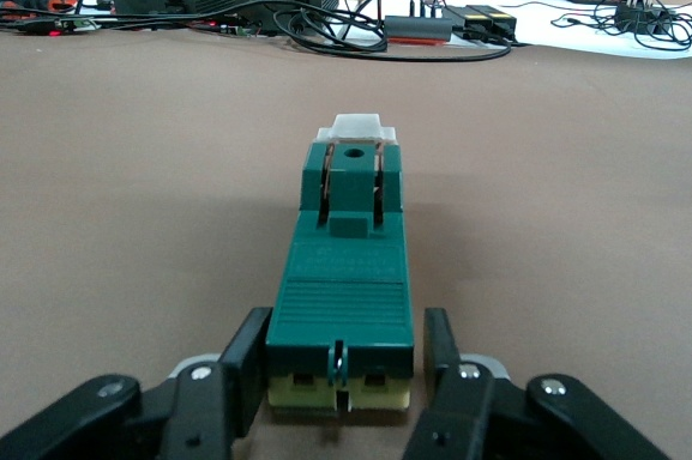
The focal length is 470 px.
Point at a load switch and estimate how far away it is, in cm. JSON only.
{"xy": [343, 268], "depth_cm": 16.0}
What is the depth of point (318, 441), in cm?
13.7
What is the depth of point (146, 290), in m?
0.189
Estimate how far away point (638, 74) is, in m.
0.529
